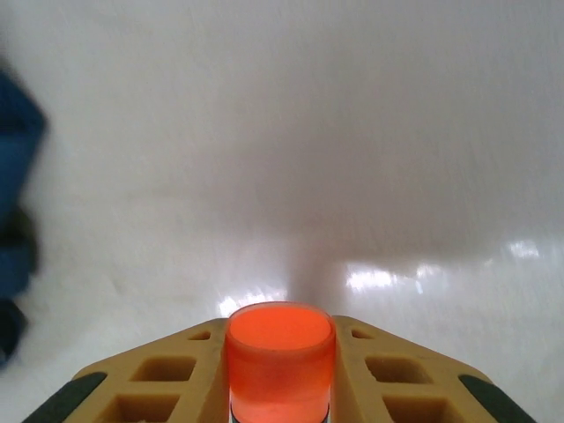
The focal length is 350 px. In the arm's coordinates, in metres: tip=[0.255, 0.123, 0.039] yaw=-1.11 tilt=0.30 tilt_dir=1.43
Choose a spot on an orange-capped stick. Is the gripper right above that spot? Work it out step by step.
Orange-capped stick: at (280, 357)
Where the gripper would land: (282, 334)
Error right in the picture ≈ 0.005 m
Error up in the picture ≈ 0.009 m (as if seen from straight overhead; perspective puts the point's pixel below the landing spot)
Picture right, in the arm's axes = (cos(yaw), sin(yaw)) = (cos(-1.11), sin(-1.11)) = (0.445, -0.896)
Picture up, in the arm's axes = (-sin(yaw), cos(yaw)) = (0.896, 0.445)
Move = error right * picture right + error up * picture up = 0.005 * (0.445, -0.896) + 0.009 * (0.896, 0.445) = (0.010, 0.000) m
Goal = tip + move = (0.255, 0.123) + (0.010, 0.000) = (0.265, 0.123) m
Distance to move = sqrt(0.010^2 + 0.000^2) = 0.010 m
Lined up (within 0.02 m)? 0.010 < 0.02, so yes
